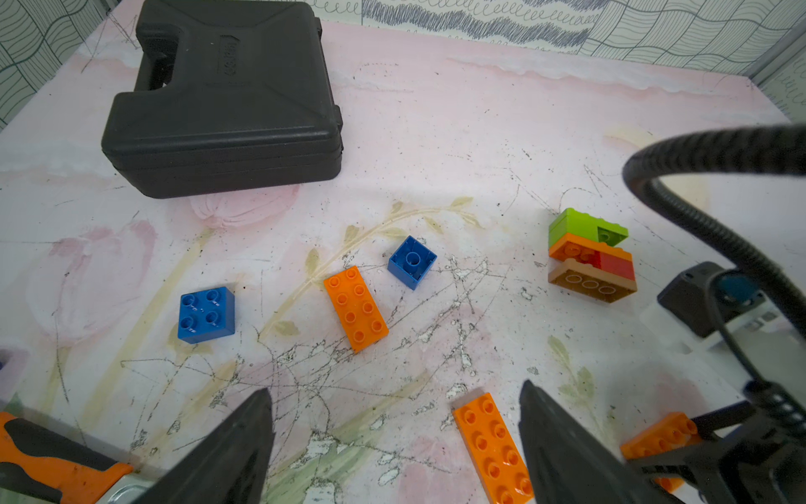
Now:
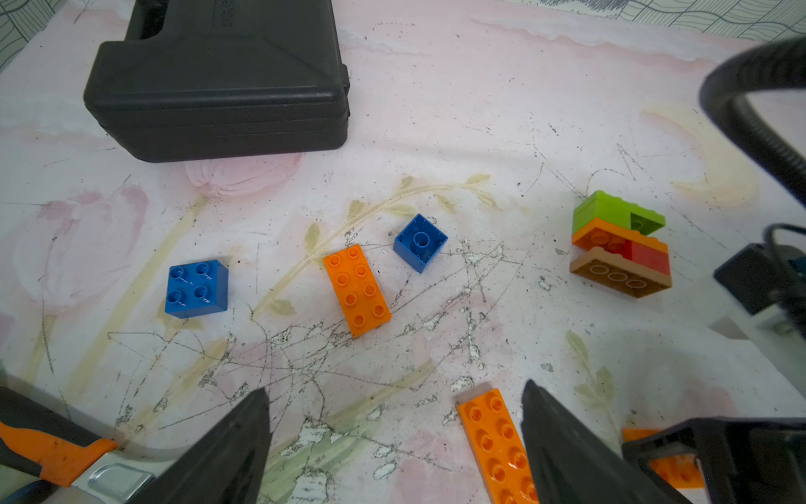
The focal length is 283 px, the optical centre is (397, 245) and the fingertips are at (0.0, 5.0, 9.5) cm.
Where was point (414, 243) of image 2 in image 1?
[406, 263]
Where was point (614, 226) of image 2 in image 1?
[584, 239]
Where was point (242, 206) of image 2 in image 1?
[245, 236]
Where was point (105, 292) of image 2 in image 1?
[117, 323]
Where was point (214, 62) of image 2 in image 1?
[220, 108]
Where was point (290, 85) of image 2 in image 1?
[289, 126]
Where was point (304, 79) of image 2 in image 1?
[302, 120]
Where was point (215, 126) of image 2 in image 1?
[221, 164]
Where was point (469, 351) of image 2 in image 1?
[461, 359]
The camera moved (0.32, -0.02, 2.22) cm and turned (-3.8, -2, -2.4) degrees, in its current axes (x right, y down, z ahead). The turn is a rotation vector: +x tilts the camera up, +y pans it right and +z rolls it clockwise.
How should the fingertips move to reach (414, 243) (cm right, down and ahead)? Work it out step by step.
Same point in image 1: (406, 263)
Lens distortion: small
Without the rotation = (406, 263) rotated by (3.8, 2, 2.4) degrees = (416, 245)
Parallax in x = 416 - 414 = 2 px, too small to triangulate
Depth by eye ~ 22.6 cm
Right of the camera = (x - centre x) * depth / focal length = (414 - 397) * 22.6 / 283 = 1.4 cm
Down from the camera = (y - centre y) * depth / focal length = (243 - 245) * 22.6 / 283 = -0.2 cm
From the fingertips = (right, down, depth) - fingertips = (1.4, -0.2, 22.6) - (0.0, 5.0, 9.5) = (1.4, -5.2, 13.1) cm
Between the fingers? no
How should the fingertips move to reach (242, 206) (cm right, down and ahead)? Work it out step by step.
Same point in image 1: (245, 236)
Lens distortion: small
Without the rotation = (245, 236) rotated by (3.8, 2, 2.4) degrees = (258, 211)
Parallax in x = 258 - 242 = 16 px
Pixels from centre = 258 - 397 = -139 px
Depth = (focal length * move right - pixels from centre * move ahead) / parallax = (283 * 0.32 - (-139) * 2.22) / 16 = (90.56 - (-308.58)) / 16 = 399.14 / 16 = 24.9 cm
Right of the camera ~ -13.6 cm
Down from the camera ~ -3.2 cm
From the fingertips = (right, down, depth) - fingertips = (-13.6, -3.2, 24.9) - (0.0, 5.0, 9.5) = (-13.6, -8.2, 15.4) cm
Between the fingers? no
